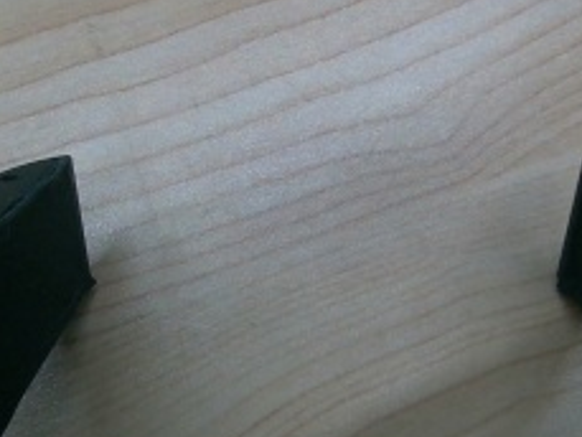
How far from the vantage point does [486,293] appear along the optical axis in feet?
0.336

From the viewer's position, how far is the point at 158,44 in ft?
0.395

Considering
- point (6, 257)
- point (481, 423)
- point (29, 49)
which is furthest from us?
point (29, 49)

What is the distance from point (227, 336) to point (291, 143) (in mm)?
41

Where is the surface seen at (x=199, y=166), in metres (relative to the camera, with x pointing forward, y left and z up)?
(0.110, 0.018, 0.010)

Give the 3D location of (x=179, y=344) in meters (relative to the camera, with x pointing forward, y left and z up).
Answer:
(0.097, 0.020, -0.022)

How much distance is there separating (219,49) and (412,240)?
59 millimetres

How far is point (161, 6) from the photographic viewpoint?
12.4 centimetres

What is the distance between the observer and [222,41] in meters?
0.121

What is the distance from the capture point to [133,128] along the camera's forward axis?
11.3cm

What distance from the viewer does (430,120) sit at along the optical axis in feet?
0.380

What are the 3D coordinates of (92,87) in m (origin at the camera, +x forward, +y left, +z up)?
(0.116, 0.042, 0.028)

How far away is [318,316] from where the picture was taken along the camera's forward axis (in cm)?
10.0

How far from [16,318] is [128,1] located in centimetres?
8.1

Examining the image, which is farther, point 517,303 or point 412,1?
point 412,1

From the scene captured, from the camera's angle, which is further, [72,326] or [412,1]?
[412,1]

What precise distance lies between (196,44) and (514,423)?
0.320ft

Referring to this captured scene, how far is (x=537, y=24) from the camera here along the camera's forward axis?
126 mm

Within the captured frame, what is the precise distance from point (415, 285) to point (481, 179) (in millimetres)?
27

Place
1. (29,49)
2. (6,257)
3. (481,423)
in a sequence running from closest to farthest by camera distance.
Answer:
(6,257)
(481,423)
(29,49)

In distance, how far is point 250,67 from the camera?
4.69 inches
